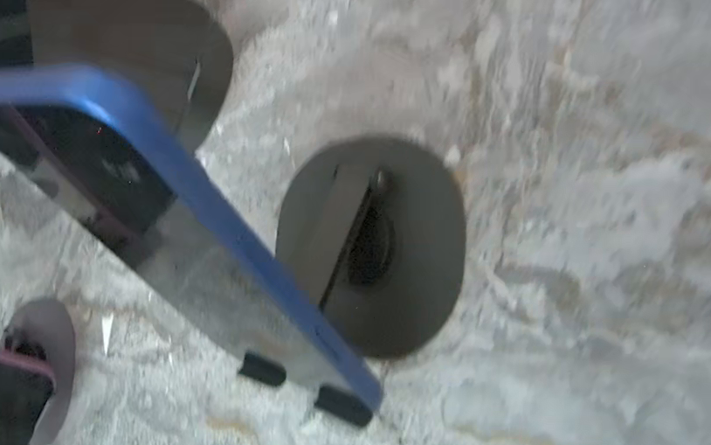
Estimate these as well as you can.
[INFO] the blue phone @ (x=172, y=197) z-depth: 0.11 meters.
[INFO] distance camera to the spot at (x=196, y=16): 0.26 meters.
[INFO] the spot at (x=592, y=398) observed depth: 0.20 meters.
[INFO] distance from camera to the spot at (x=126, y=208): 0.13 meters.
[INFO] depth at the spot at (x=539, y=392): 0.21 meters.
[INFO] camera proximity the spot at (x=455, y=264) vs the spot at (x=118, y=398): The spot at (x=455, y=264).
